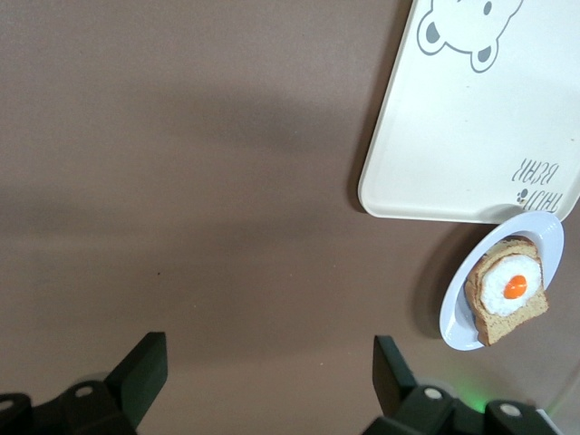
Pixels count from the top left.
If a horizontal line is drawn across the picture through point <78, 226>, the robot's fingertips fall below it.
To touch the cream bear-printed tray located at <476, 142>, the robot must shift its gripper 21.0 cm to the right, 12.9 cm up and 22.9 cm forward.
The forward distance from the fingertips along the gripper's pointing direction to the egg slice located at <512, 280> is 29.0 cm.
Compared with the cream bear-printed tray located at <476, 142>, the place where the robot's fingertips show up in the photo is lower.
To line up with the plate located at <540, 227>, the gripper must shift right.
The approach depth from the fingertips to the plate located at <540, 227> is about 29.0 cm.
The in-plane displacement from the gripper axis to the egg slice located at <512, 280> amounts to 29.7 cm to the right and 4.1 cm down.
